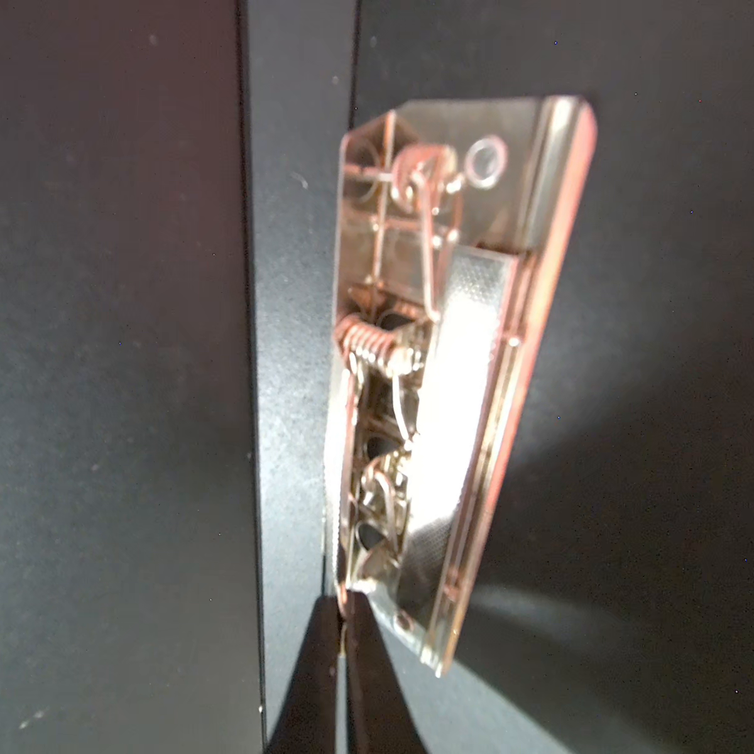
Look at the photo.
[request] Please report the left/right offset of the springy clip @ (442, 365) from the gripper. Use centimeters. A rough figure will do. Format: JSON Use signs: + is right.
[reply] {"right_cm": 2}
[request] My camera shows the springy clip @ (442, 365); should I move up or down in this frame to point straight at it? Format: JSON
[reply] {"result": "up"}
